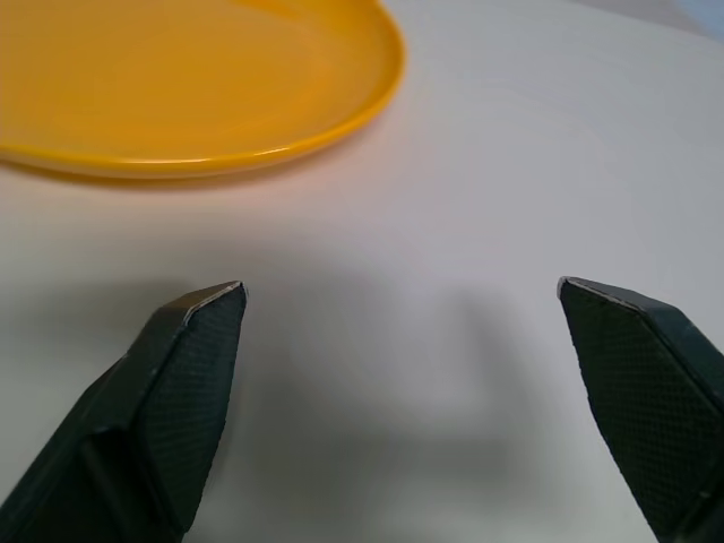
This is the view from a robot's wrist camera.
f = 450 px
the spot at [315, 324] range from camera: 5 inches
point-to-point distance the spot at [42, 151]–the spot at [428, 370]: 5 inches
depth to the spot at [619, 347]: 3 inches
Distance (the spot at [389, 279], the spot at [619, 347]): 3 inches
